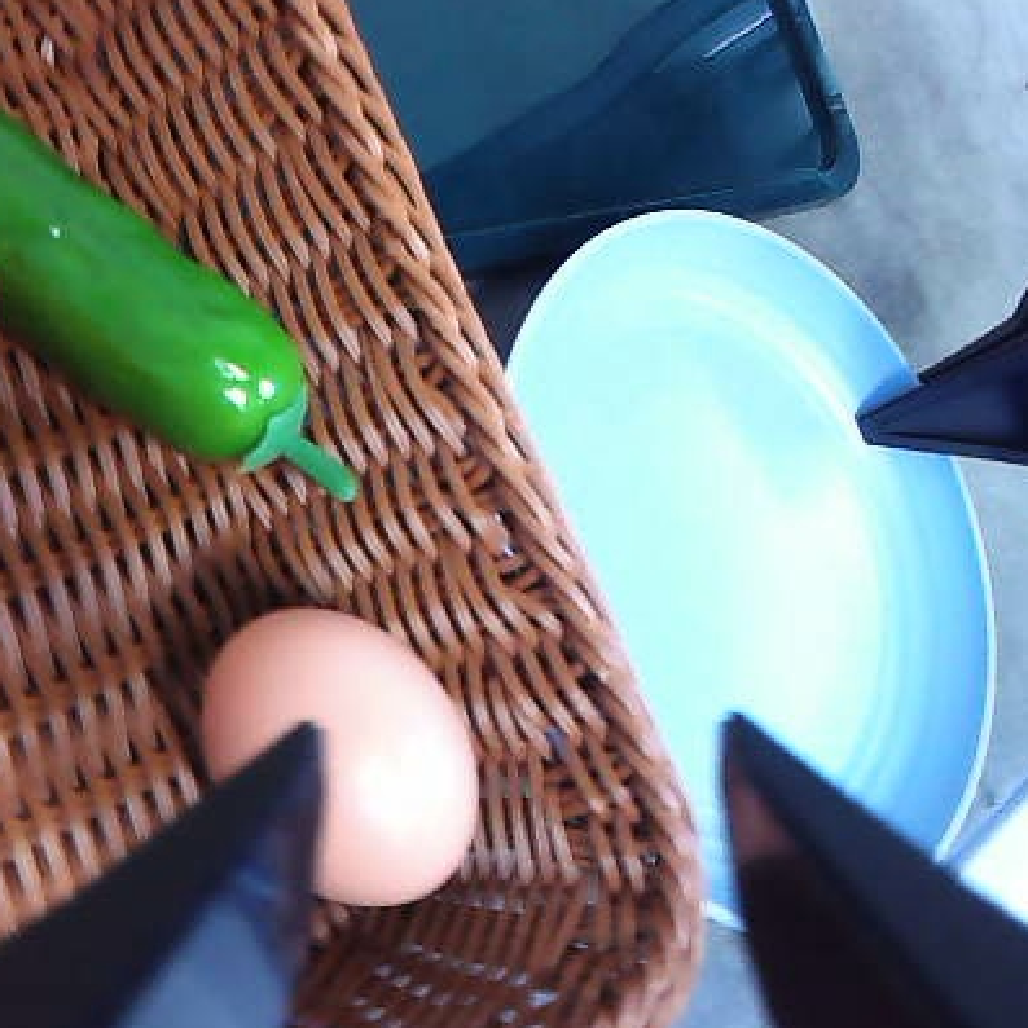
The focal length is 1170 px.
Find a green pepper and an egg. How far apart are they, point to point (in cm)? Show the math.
Green pepper: at (99, 296), depth ≈ 21.2 cm
Egg: at (397, 762), depth ≈ 21.3 cm
Gap in the image plane ≈ 10.0 cm
Depth gap = 21.3 - 21.2 = 0.1 cm
Total distance = √(gap in the image plane² + depth gap²) = √(10.0² + 0.1²) = 10.0 cm
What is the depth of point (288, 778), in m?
0.109
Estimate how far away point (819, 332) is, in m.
0.401
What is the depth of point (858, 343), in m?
0.400
